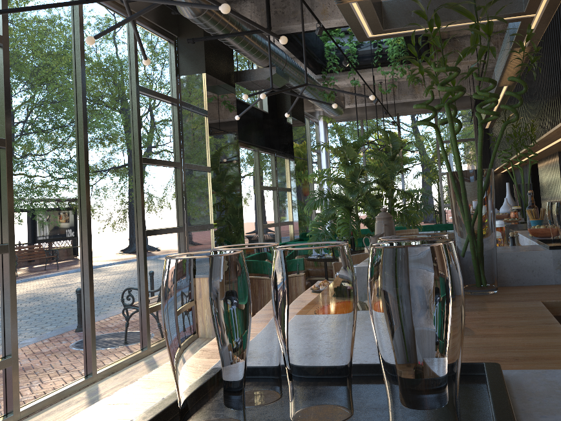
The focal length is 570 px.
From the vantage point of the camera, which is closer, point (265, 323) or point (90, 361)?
point (265, 323)

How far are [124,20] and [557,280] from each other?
2.95m

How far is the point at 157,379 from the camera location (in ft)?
4.98

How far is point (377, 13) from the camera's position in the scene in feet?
8.33

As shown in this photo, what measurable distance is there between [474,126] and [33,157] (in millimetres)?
11592

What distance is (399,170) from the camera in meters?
10.9

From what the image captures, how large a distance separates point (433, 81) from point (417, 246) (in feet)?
7.08

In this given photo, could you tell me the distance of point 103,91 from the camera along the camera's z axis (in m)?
5.98

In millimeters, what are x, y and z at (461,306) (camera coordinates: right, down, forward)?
(190, 100, 596)

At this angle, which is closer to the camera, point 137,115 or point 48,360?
point 48,360

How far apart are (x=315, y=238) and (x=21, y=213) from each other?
661cm

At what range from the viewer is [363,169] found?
36.7 feet

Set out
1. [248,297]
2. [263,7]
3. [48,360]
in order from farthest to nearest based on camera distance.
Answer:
1. [263,7]
2. [48,360]
3. [248,297]

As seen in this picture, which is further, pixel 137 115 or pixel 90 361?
pixel 137 115

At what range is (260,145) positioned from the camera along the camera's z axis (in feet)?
33.3

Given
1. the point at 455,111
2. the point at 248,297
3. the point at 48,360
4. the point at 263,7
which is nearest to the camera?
the point at 248,297

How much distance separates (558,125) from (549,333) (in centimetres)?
385

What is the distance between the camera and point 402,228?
1456cm

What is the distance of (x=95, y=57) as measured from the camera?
587cm

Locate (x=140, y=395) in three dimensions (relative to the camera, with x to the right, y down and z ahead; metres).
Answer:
(-0.32, 0.42, 1.39)

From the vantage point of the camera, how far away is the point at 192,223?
24.4 feet

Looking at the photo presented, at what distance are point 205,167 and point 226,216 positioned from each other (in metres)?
0.78

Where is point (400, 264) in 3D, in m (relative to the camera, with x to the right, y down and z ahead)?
(0.12, 0.06, 0.59)
